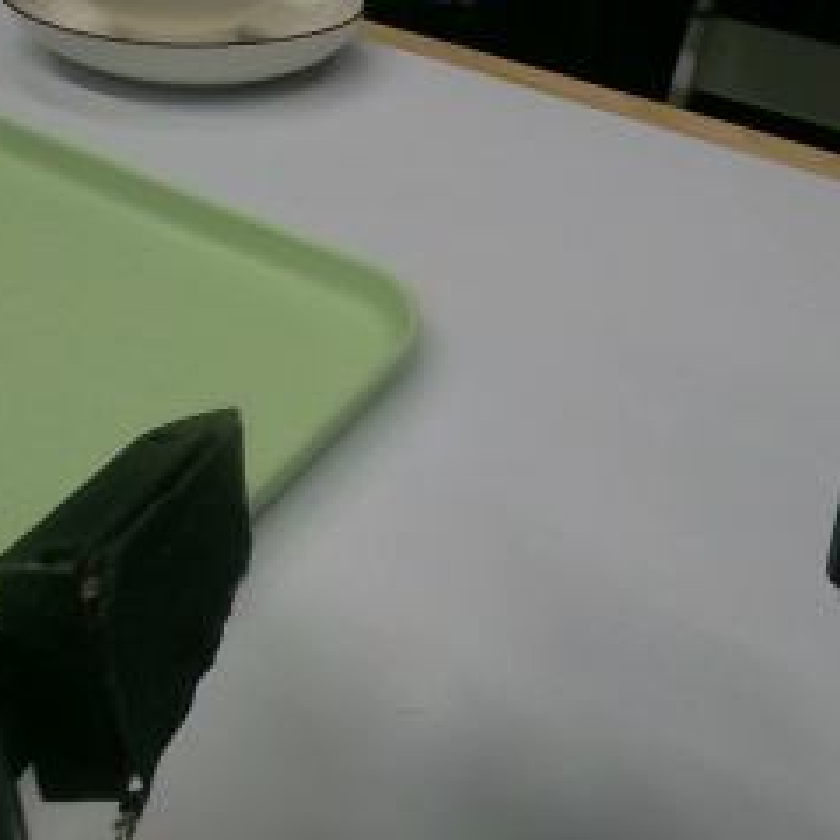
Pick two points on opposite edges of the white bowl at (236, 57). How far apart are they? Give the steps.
True size ≈ 13.8 cm
Edges: (43, 42), (344, 42)
Size in the image = 344 − 43 = 301 px
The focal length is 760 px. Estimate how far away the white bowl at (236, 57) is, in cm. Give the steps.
Distance = focal length × true size / size in the image = 760 × 13.8 / 301 = 34.8 cm
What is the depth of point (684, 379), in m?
0.249
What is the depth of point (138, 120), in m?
0.345
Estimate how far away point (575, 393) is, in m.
0.237
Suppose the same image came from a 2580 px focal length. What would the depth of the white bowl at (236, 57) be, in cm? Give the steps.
Distance = focal length × true size / size in the image = 2580 × 13.8 / 301 = 118.3 cm
